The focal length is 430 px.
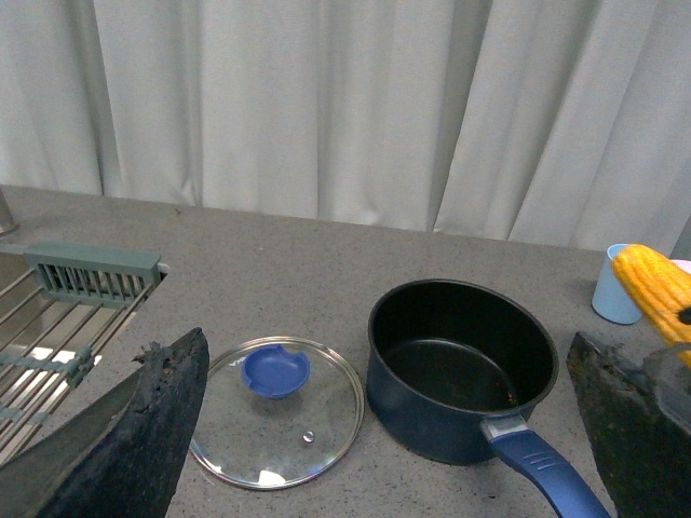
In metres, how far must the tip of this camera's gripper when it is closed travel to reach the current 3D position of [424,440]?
0.30

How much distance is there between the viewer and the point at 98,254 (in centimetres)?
61.6

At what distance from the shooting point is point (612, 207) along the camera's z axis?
2.200 ft

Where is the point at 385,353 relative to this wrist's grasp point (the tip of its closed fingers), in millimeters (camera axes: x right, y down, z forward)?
(34, 76, 362)

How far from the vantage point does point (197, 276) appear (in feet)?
1.93

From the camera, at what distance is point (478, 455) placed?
361mm

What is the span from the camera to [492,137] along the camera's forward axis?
2.019ft

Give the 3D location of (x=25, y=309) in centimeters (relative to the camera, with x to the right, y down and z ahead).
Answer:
(-46.0, 6.2, 61.5)

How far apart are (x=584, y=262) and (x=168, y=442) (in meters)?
0.72

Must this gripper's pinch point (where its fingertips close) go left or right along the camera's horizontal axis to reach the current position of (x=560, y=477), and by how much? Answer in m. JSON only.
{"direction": "right", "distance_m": 0.126}

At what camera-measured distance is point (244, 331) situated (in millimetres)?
502

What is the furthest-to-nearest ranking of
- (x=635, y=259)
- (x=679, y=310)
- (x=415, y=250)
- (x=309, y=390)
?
(x=415, y=250) → (x=309, y=390) → (x=635, y=259) → (x=679, y=310)

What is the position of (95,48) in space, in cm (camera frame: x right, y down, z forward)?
(-37.6, -32.9, 64.4)

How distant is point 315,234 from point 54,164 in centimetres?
48.2

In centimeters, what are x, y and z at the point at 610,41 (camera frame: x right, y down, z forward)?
(33.0, -27.9, 53.0)

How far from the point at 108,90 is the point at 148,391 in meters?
0.72

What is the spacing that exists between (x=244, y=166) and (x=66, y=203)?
328 millimetres

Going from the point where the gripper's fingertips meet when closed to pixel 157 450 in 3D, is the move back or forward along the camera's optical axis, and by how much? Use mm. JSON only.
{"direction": "back", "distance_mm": 25}

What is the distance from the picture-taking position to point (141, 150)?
71.0 cm

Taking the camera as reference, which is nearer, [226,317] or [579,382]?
[579,382]

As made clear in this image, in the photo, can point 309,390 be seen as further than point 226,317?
No

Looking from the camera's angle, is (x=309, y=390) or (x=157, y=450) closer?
(x=157, y=450)

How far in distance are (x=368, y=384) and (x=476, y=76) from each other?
422mm

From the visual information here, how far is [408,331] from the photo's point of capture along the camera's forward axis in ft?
1.56

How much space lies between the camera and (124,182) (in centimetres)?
75.0

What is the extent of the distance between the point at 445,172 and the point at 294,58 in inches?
10.91

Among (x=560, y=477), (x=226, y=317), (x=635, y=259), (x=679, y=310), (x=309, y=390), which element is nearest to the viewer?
(x=560, y=477)
